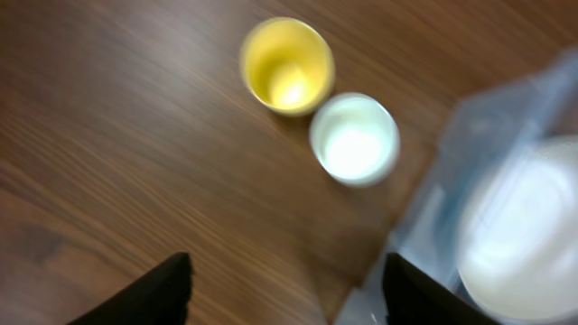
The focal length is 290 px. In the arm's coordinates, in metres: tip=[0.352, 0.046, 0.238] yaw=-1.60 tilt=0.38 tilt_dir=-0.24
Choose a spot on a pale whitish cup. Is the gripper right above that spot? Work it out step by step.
Pale whitish cup: at (354, 134)
Going straight down, the gripper lands at: (272, 173)
Error right in the picture ≈ 0.078 m
Error up in the picture ≈ 0.046 m
Picture right, in the arm's axes = (cos(yaw), sin(yaw)) = (cos(-1.60), sin(-1.60)) = (-0.029, -1.000)
Picture up, in the arm's axes = (-sin(yaw), cos(yaw)) = (1.000, -0.029)
Move = error right × picture right + error up × picture up = 0.078 × (-0.029, -1.000) + 0.046 × (1.000, -0.029) = (0.044, -0.079) m
Goal = tip + move = (0.352, 0.046) + (0.044, -0.079) = (0.396, -0.033) m
Distance to move = √(0.044² + (-0.079)²) = 0.090 m
Lined up (within 0.02 m)? 0.090 ≥ 0.02, so no
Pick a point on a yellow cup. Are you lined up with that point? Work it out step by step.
Yellow cup: at (287, 66)
Going straight down, the gripper lands at: (272, 173)
Error right in the picture ≈ 0.015 m
Error up in the picture ≈ 0.121 m
Picture right, in the arm's axes = (cos(yaw), sin(yaw)) = (cos(-1.60), sin(-1.60)) = (-0.029, -1.000)
Picture up, in the arm's axes = (-sin(yaw), cos(yaw)) = (1.000, -0.029)
Move = error right × picture right + error up × picture up = 0.015 × (-0.029, -1.000) + 0.121 × (1.000, -0.029) = (0.121, -0.019) m
Goal = tip + move = (0.352, 0.046) + (0.121, -0.019) = (0.473, 0.027) m
Distance to move = √(0.121² + (-0.019)²) = 0.122 m
Lined up (within 0.02 m)? 0.122 ≥ 0.02, so no
